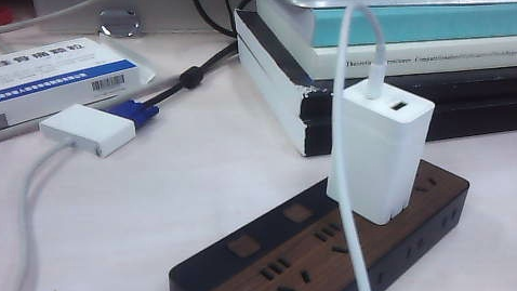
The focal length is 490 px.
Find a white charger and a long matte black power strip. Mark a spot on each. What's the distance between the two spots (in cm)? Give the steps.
White charger: at (384, 129), depth ≈ 25.1 cm
Long matte black power strip: at (274, 286), depth ≈ 23.7 cm
Gap in the image plane ≈ 9.6 cm
Depth gap = 25.1 − 23.7 = 1.4 cm
Total distance = √(gap in the image plane² + depth gap²) = √(9.6² + 1.4²) = 9.7 cm
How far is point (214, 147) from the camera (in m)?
0.40
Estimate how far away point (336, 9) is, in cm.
37.8
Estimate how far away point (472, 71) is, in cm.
42.5
